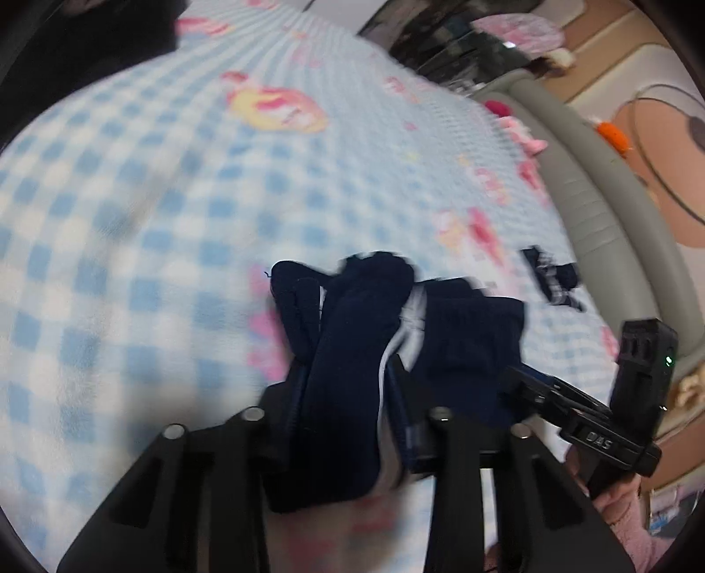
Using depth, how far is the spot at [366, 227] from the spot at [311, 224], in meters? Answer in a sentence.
In the real scene, the spot at [366, 227] and the spot at [311, 224] are separated by 0.047 meters, point to point.

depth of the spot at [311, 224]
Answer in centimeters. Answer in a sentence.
The spot at [311, 224] lies at roughly 15.6 centimeters from the camera.

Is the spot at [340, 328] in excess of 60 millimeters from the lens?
Yes.

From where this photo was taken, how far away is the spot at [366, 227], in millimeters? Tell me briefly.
The spot at [366, 227] sits 187 millimeters from the camera.

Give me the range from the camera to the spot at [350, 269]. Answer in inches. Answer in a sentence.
Seen from the camera, the spot at [350, 269] lies at a depth of 5.6 inches.

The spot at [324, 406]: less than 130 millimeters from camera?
Yes.

